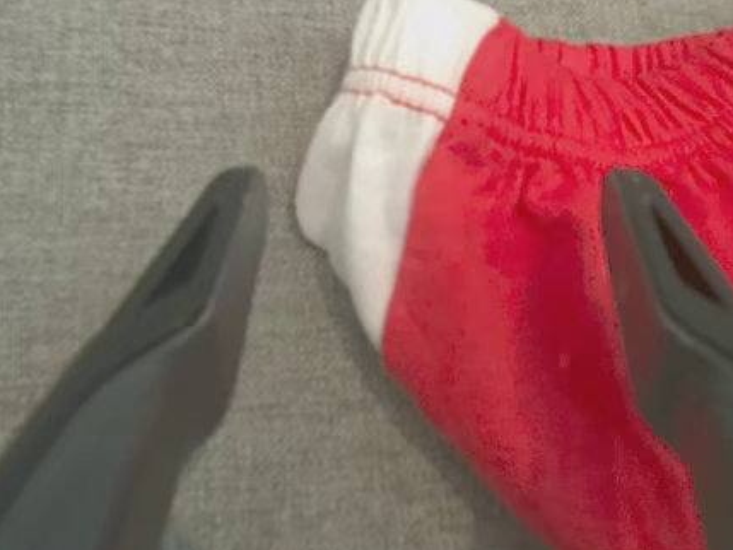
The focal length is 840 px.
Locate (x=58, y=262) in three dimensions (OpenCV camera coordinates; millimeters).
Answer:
(-42, -2, 117)

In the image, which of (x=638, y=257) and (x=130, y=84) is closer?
(x=638, y=257)

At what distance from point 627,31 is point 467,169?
0.060 meters

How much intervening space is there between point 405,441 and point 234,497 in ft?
0.081

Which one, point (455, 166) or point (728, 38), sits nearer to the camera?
point (455, 166)

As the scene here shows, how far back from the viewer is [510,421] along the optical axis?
0.369 feet

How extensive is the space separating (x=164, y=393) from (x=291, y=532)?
0.046m

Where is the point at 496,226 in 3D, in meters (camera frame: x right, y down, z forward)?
(0.018, -0.007, 0.115)

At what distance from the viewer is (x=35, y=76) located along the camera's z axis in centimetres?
12.3

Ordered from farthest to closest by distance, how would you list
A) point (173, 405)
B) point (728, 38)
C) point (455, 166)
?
point (728, 38) → point (455, 166) → point (173, 405)

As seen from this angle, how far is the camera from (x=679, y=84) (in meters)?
0.137

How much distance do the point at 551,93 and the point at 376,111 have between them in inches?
1.15

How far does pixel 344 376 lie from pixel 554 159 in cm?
4.4

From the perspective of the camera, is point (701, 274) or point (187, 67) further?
point (187, 67)

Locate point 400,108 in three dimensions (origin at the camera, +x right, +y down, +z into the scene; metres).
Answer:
(0.005, -0.023, 0.113)

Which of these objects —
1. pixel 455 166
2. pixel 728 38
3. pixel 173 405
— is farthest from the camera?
pixel 728 38

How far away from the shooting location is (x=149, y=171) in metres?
0.123

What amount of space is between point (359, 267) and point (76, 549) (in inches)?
2.22

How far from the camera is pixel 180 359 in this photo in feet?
0.264

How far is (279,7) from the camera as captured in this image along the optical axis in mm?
135

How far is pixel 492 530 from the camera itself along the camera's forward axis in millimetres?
124

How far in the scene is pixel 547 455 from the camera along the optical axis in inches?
4.43

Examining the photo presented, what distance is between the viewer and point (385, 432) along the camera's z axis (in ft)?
0.403
